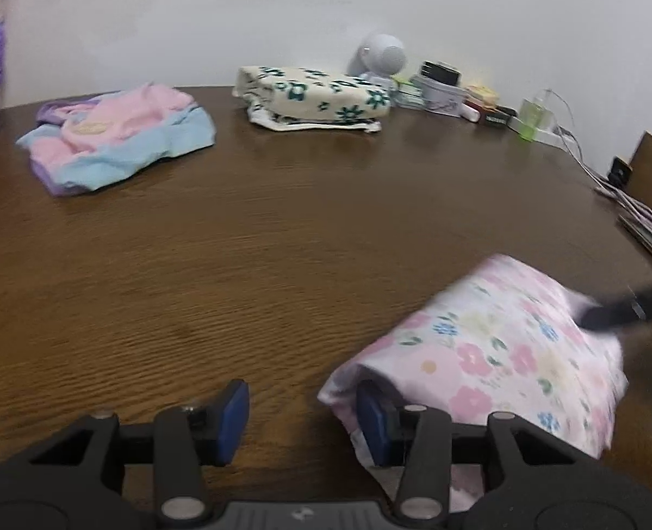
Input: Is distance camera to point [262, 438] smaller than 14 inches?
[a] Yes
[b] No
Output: a
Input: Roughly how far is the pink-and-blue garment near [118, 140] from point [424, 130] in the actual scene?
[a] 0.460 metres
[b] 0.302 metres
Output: a
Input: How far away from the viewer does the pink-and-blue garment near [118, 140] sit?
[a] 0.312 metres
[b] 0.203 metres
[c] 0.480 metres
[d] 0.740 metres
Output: a
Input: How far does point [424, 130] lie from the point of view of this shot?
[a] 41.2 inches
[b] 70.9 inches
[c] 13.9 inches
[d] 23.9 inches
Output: d
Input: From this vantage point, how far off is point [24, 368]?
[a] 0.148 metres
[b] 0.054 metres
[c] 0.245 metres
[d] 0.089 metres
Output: a
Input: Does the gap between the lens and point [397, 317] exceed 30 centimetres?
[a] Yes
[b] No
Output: b
